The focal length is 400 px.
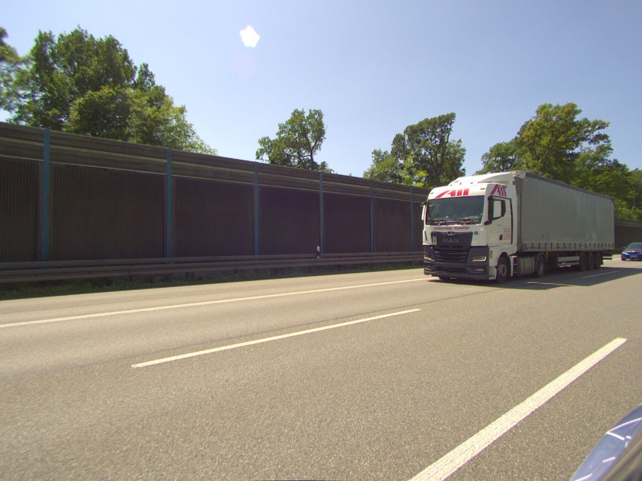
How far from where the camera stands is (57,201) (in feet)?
40.1

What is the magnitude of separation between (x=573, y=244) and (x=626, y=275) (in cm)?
235

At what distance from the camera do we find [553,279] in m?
15.6

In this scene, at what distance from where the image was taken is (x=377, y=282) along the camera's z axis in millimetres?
13930

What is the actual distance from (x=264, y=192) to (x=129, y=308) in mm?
10275

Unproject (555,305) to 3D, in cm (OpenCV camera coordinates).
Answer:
(526, 141, 929)

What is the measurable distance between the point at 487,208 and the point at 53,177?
46.4ft

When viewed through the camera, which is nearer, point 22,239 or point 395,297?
point 395,297

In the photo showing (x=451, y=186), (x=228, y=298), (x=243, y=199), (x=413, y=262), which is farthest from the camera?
(x=413, y=262)

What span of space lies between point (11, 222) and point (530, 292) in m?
15.2

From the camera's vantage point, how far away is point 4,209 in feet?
37.0

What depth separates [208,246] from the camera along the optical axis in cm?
1587

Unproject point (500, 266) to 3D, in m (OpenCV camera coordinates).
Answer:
(6.24, 0.86, 14.28)

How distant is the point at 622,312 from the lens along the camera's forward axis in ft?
27.8

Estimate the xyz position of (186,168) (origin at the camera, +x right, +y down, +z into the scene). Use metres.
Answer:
(-5.33, -2.72, 15.43)

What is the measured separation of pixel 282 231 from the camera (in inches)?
728

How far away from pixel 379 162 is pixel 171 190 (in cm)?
6612

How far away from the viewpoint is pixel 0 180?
443 inches

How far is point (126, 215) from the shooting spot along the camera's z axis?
45.0 ft

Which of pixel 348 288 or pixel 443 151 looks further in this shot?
pixel 443 151

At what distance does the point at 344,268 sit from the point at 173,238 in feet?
27.9

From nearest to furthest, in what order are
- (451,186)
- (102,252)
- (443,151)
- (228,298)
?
(228,298) < (102,252) < (451,186) < (443,151)

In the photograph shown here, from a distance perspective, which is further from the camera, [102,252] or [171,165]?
[171,165]
